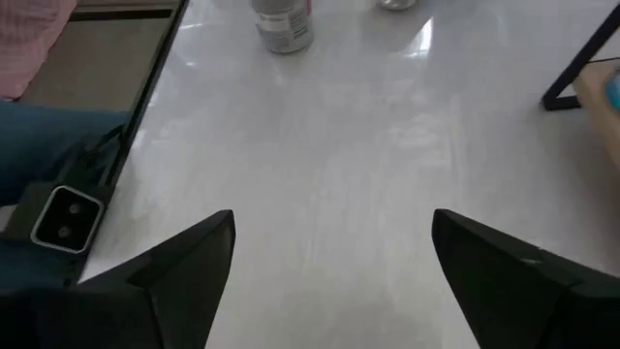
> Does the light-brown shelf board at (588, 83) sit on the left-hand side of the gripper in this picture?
no
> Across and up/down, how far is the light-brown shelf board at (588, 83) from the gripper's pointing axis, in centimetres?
17.9 to the right and 3.9 up
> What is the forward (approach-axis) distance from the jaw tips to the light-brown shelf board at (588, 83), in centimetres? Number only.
12.4
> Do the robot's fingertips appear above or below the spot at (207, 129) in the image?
below
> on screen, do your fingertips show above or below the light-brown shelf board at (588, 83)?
below
